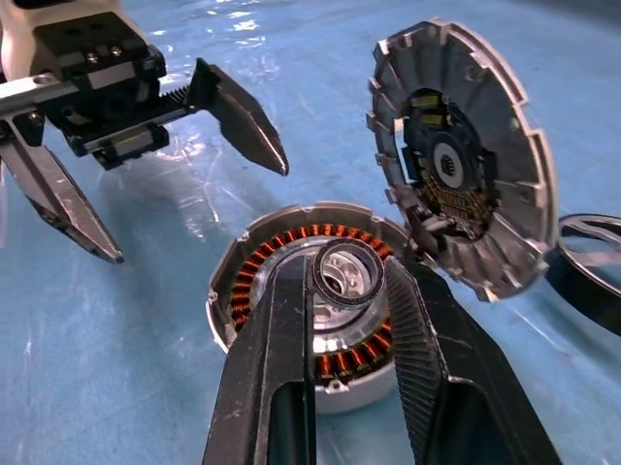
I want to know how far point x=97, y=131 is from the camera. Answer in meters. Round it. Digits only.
0.18
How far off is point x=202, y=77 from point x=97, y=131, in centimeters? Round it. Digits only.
6
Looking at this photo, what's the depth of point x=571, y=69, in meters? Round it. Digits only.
0.33
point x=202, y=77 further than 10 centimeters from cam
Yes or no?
yes
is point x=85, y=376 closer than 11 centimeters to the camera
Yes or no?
no
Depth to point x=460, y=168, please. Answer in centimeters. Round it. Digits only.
12
